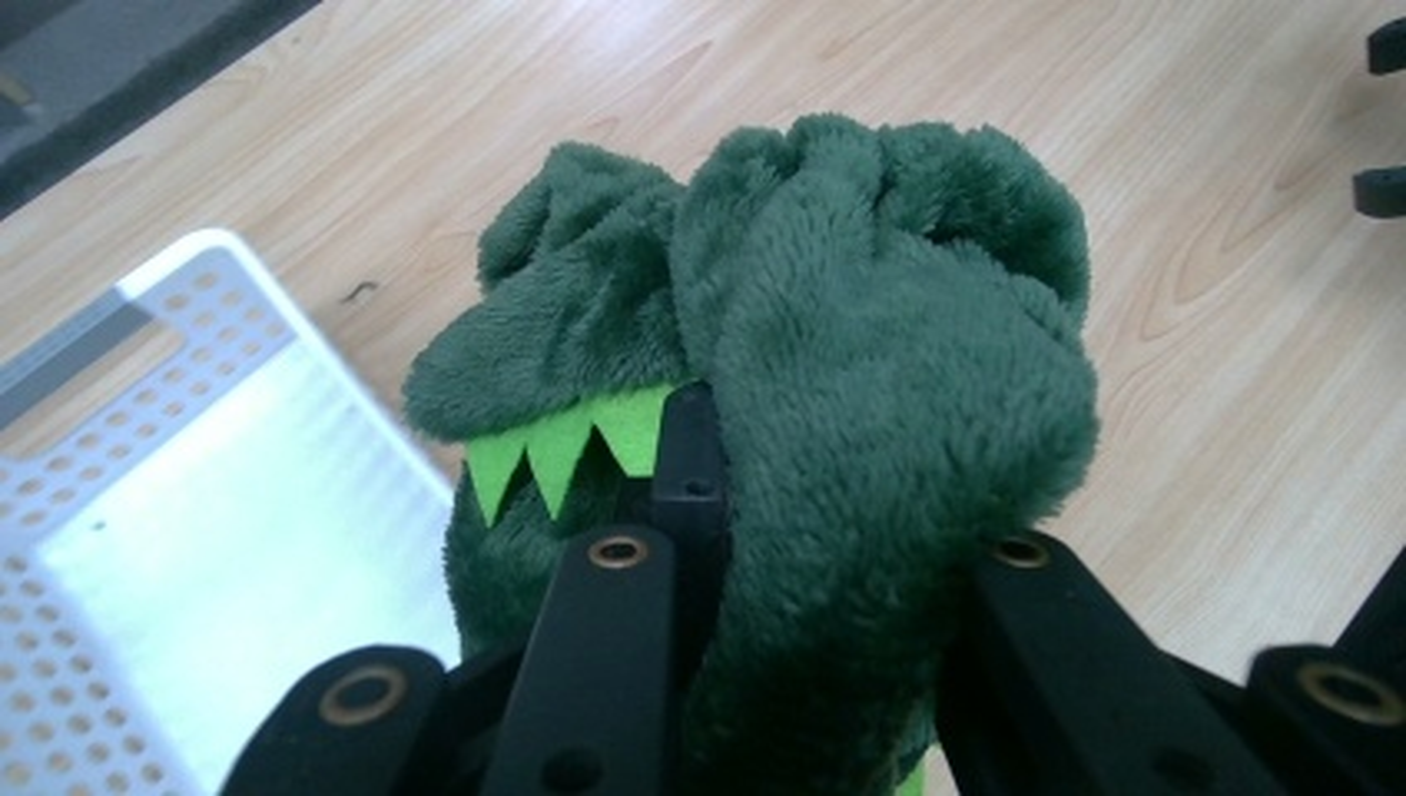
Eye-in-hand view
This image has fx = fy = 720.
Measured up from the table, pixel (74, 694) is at 2.5 centimetres.
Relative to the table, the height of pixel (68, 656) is 1.9 centimetres.
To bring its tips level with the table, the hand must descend 20.8 centimetres.
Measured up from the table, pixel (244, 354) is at 1.6 centimetres.
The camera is 31.7 centimetres above the table.
